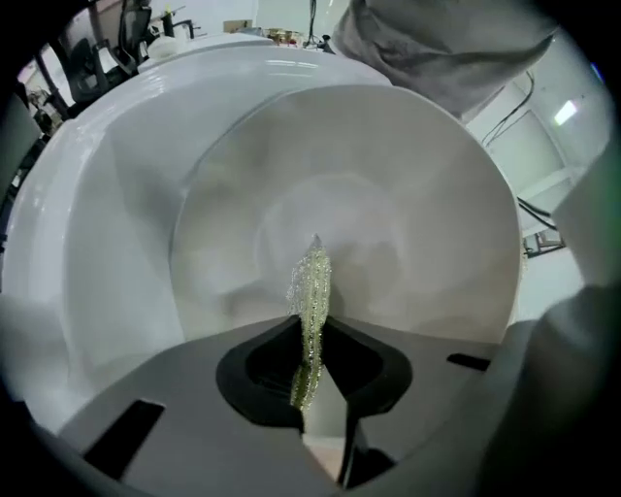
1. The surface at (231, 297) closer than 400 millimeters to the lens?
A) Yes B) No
A
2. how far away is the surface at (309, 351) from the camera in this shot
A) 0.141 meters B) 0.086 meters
B
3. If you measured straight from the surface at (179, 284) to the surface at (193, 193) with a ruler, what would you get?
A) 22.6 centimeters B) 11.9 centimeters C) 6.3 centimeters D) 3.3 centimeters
B
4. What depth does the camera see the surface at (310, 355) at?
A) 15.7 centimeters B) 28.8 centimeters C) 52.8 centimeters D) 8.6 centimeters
D
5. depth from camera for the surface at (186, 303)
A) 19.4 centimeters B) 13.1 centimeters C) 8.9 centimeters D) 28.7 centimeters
B
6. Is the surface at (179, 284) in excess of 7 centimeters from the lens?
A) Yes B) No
A
